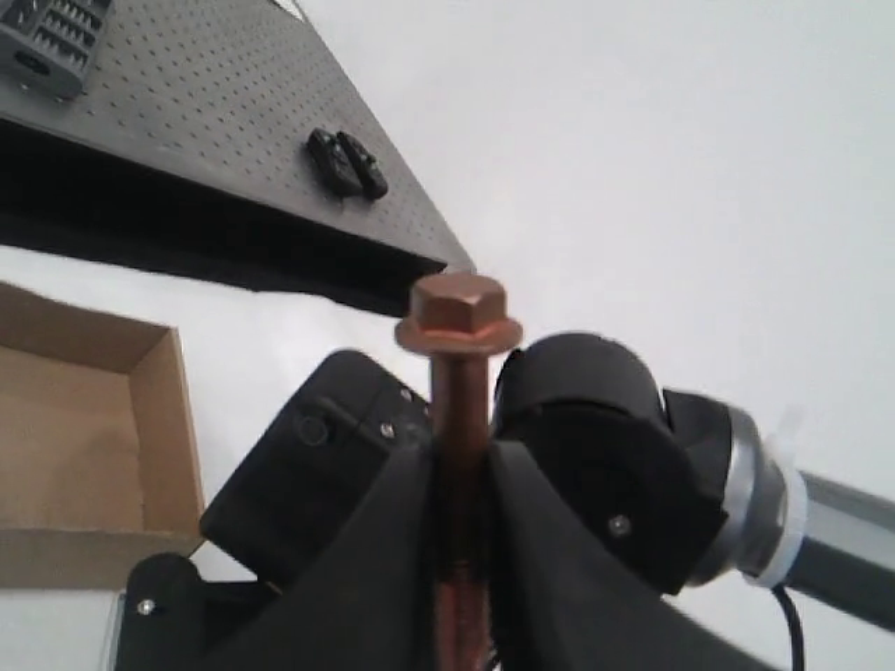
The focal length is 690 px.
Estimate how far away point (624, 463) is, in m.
0.190
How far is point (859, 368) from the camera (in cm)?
65.4
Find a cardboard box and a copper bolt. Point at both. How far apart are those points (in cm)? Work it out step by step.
Cardboard box: pixel (101, 489), depth ≈ 38.3 cm
Copper bolt: pixel (457, 325), depth ≈ 9.8 cm
Offset across the image ≈ 21.6 cm
Depth offset = 38.3 − 9.8 = 28.5 cm
Distance = √(offset across the image² + depth offset²) = √(21.6² + 28.5²) = 35.8 cm
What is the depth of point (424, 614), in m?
0.096
